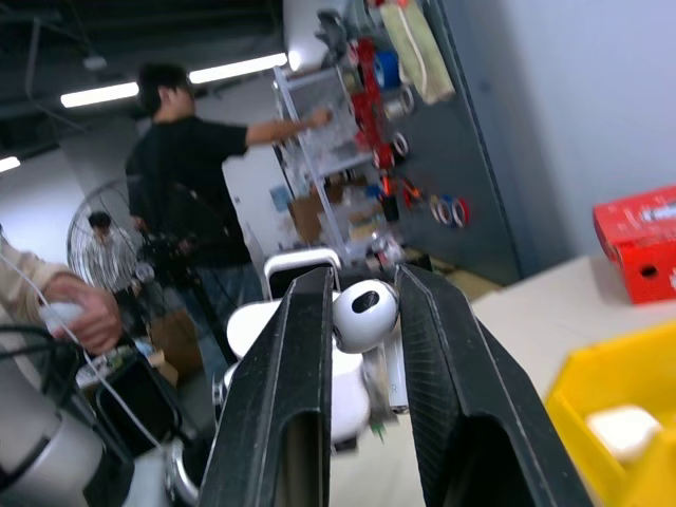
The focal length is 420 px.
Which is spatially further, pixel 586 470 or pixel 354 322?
pixel 586 470

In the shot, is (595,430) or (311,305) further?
(595,430)

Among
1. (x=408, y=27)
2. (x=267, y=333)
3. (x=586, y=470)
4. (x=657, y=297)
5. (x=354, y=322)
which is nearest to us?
(x=267, y=333)

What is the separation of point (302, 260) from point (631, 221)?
0.554m

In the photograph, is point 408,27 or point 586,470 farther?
point 408,27

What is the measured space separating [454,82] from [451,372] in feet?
3.467

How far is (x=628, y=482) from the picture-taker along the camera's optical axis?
10.51 inches

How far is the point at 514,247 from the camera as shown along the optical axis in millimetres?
1026

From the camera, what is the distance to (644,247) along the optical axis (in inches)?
20.88

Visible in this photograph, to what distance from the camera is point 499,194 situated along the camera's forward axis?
39.72 inches

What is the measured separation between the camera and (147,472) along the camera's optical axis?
32.5cm

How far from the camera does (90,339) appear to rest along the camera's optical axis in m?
0.613

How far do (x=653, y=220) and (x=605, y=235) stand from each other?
6.1cm

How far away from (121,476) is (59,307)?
385 millimetres

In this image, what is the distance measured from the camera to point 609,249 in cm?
57.2

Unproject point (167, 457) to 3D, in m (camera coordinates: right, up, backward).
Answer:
(-0.133, -0.165, -0.327)

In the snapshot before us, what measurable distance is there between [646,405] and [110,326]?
670mm

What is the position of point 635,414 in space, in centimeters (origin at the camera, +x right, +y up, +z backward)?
(24.7, -13.7, -34.3)

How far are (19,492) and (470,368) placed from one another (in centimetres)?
31.0

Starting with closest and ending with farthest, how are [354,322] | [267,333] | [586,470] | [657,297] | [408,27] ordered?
[267,333] → [354,322] → [586,470] → [657,297] → [408,27]

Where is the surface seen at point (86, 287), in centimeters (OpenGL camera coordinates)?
(-39.1, -6.2, -65.1)

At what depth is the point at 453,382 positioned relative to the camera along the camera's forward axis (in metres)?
0.062

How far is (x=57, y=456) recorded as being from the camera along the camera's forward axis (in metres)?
0.266
